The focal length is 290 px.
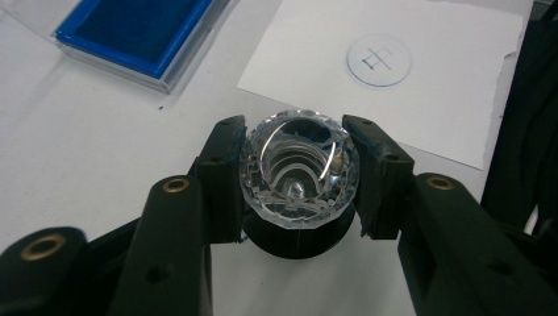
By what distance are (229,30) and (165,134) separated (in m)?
0.083

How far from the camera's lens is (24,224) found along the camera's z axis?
0.160m

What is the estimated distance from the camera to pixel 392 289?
0.136 m

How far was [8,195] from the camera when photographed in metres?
0.167

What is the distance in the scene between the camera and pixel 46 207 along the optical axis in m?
0.163

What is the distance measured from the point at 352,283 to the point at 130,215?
4.83 inches

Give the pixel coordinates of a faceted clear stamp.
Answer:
(299, 166)

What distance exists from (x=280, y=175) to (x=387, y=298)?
0.290ft

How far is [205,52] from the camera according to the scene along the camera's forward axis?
7.47 inches

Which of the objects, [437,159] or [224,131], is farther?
[437,159]

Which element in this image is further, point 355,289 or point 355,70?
point 355,70

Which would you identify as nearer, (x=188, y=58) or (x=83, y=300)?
(x=83, y=300)

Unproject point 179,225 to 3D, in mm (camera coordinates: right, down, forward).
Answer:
(-22, 15, 63)

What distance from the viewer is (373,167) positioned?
0.086m

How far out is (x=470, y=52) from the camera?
174 millimetres

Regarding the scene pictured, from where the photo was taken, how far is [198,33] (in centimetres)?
18.4

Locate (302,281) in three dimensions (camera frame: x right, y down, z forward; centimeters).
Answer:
(1.1, 6.0, 14.0)

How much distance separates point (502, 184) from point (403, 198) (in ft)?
0.330
